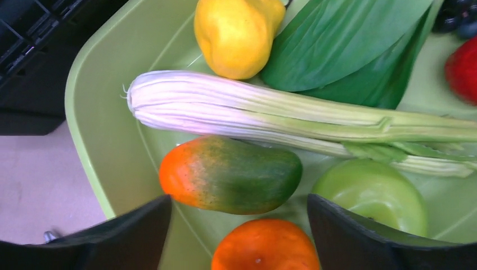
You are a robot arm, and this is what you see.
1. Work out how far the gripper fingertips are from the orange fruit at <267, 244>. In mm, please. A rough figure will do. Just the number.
56
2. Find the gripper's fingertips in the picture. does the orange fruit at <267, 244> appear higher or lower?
lower
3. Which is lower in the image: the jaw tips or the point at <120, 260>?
the point at <120, 260>
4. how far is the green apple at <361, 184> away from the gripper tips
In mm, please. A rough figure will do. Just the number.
87
